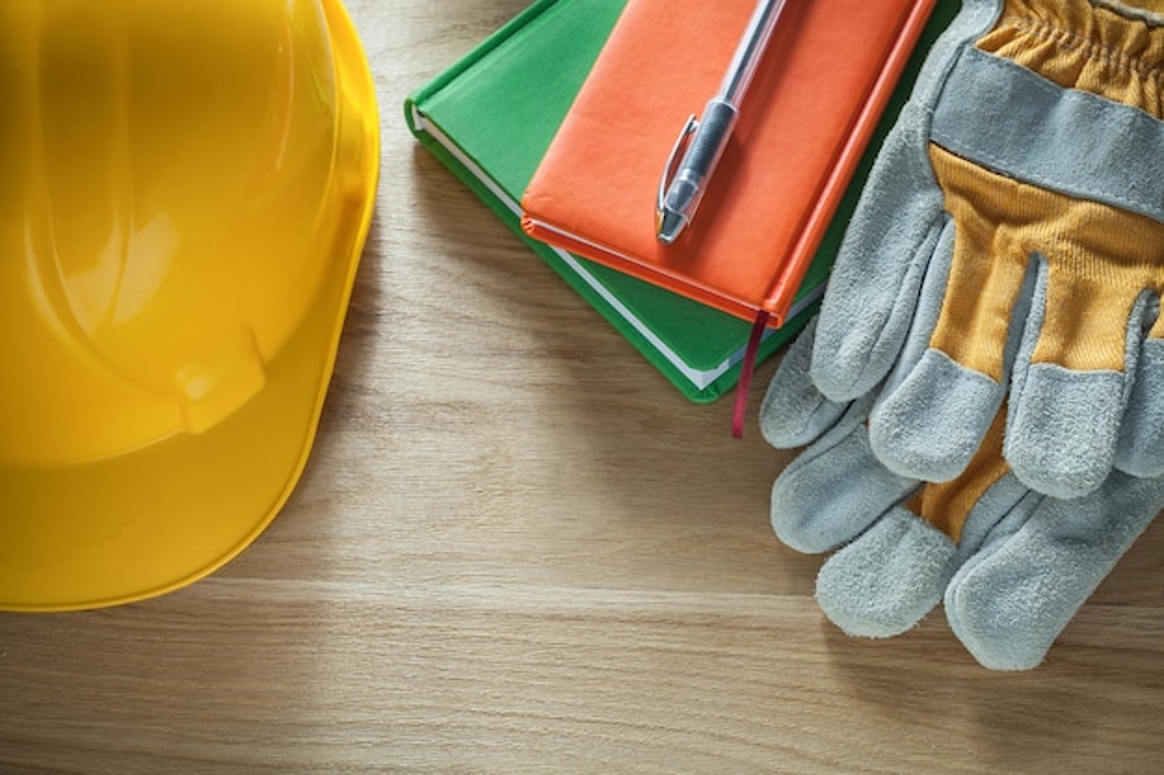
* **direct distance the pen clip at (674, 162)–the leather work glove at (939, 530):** 14.9 centimetres
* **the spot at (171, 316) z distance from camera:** 62.0 centimetres
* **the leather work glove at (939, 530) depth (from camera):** 65.1 centimetres
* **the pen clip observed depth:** 65.8 centimetres
